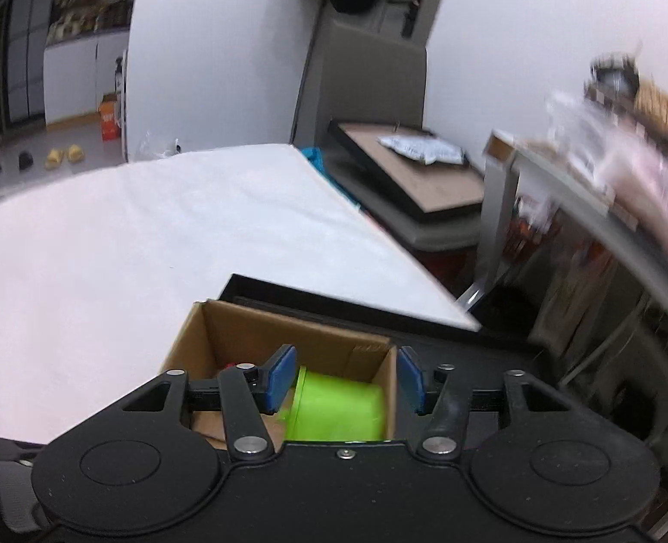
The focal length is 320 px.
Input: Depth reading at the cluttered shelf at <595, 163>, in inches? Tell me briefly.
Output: 10.9 inches or so.
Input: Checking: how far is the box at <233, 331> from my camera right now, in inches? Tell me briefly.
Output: Roughly 9.2 inches from the viewpoint.
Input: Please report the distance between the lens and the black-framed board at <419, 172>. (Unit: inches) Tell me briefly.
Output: Its depth is about 28.4 inches.
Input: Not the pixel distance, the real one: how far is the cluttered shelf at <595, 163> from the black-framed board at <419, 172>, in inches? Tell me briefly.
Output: Straight line: 18.5 inches.
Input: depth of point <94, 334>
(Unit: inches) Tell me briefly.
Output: Close to 10.3 inches.
